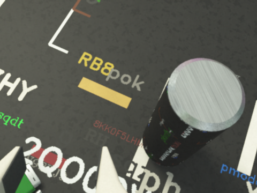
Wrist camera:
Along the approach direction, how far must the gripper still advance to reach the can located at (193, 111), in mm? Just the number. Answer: 28
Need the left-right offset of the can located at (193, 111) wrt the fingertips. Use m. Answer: right by 0.077
